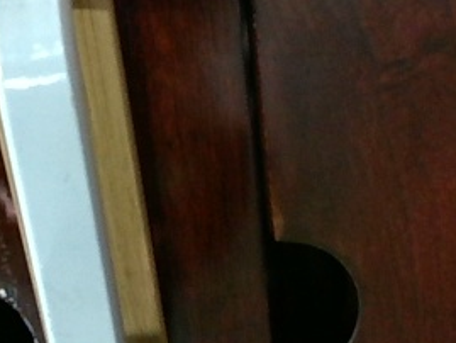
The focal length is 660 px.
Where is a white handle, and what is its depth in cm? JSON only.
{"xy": [29, 16], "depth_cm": 11.4}
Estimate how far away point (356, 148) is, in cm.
15.3
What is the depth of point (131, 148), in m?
0.147
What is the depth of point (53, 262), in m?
0.122
